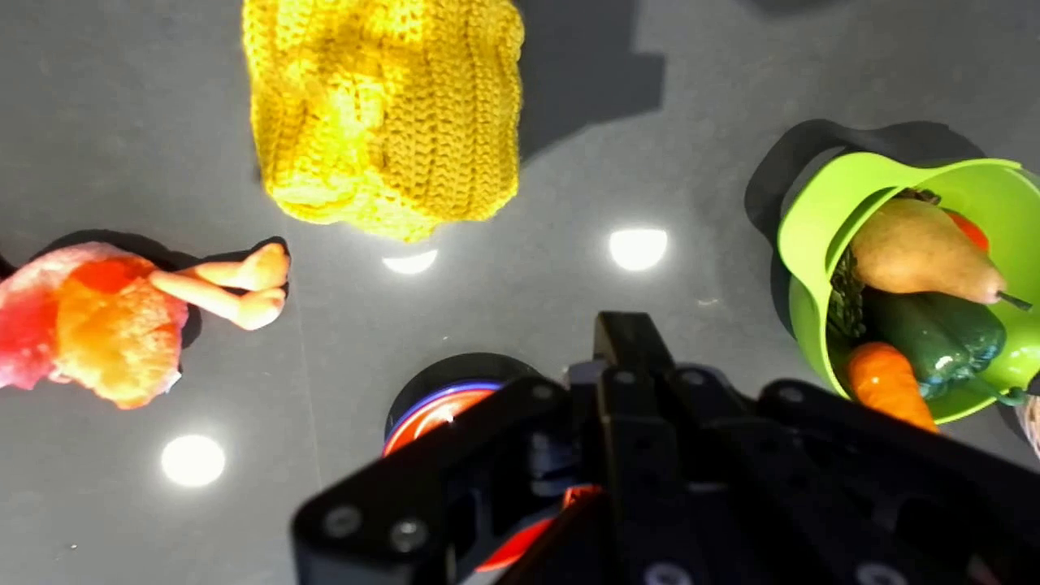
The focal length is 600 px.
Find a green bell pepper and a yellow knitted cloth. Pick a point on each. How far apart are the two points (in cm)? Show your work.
Green bell pepper: at (942, 333), depth ≈ 39.6 cm
Yellow knitted cloth: at (390, 122), depth ≈ 34.1 cm
Offset in the image plane ≈ 37.6 cm
Depth offset = 39.6 - 34.1 = 5.5 cm
Total distance = sqrt(offset in the image plane^2 + depth offset^2) = sqrt(37.6^2 + 5.5^2) = 38.0 cm
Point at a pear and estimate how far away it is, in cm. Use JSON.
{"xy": [926, 247], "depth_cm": 38.0}
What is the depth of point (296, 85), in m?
0.336
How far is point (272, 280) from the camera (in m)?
0.388
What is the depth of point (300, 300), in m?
0.415
